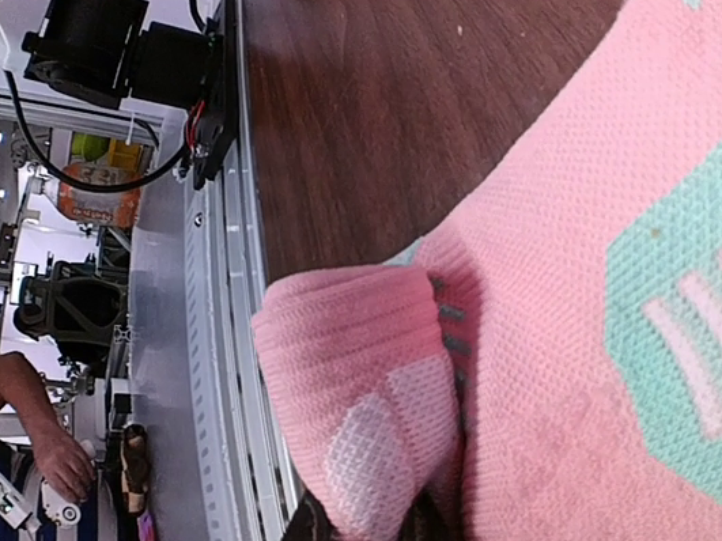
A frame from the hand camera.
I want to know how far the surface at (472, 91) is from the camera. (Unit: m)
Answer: 0.102 m.
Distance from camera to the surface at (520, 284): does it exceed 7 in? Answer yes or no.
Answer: No.
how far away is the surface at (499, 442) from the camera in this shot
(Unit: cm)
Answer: 8.2 cm.
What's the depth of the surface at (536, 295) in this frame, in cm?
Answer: 8.0 cm.
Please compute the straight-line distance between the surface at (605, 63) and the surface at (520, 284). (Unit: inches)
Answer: 1.7 in.
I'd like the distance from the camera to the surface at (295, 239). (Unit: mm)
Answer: 172 mm.
